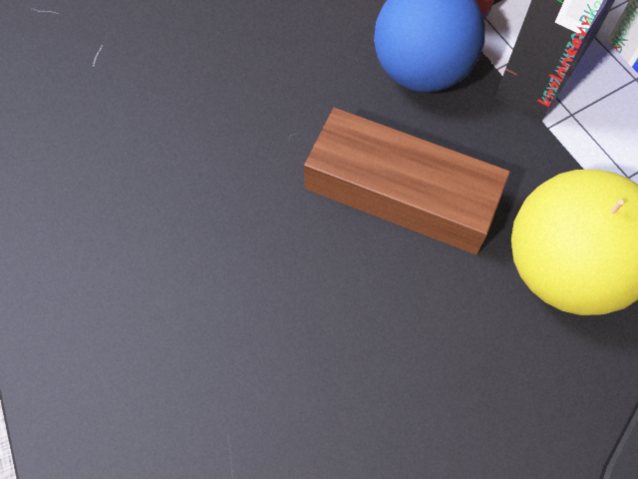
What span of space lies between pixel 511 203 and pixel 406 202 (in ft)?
0.245

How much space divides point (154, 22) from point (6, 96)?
0.353 ft

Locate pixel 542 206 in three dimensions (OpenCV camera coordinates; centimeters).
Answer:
(11.2, -1.7, 35.1)

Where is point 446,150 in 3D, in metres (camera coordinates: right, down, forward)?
(0.072, -0.051, 0.398)

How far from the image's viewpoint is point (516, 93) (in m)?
0.431

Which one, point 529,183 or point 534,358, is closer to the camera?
point 534,358

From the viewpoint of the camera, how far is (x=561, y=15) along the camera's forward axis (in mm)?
364

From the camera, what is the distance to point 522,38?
1.287 feet

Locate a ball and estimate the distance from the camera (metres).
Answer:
(429,42), 0.396 metres

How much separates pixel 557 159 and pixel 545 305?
0.317 feet

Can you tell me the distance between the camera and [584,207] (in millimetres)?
338

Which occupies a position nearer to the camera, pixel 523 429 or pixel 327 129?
pixel 523 429

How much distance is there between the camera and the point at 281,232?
41.0cm

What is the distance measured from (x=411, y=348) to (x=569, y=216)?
10.9 centimetres

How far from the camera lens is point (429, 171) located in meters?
0.392

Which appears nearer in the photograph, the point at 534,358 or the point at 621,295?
the point at 621,295

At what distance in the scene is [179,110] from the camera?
0.445 meters

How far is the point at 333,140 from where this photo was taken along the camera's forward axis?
1.314 ft
